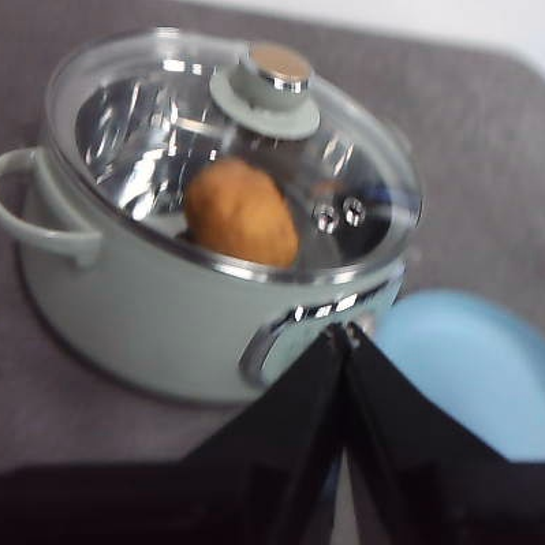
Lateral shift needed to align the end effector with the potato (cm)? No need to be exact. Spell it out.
left: six centimetres
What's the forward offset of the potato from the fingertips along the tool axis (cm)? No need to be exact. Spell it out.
twenty-five centimetres
